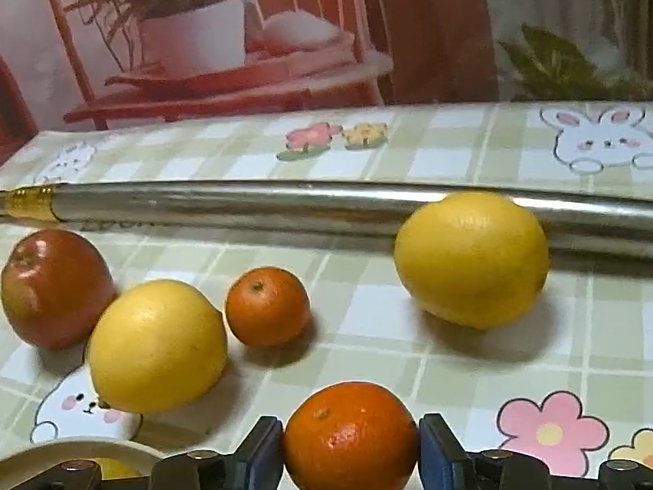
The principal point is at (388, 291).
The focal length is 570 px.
Estimate the camera-relative 3D coordinates of the tiny mandarin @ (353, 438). Units: inches. Axes: x forward, y left, z up.
=> (5.0, 0.0, -1.3)
pos of the red apple relative to cam, x forward, y left, z up, in inches
=> (10.5, 6.0, 0.2)
Measured from the camera, what are the coordinates of the large lemon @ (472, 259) along x forward, y left, z up? Please use inches.
=> (8.2, -1.7, 0.5)
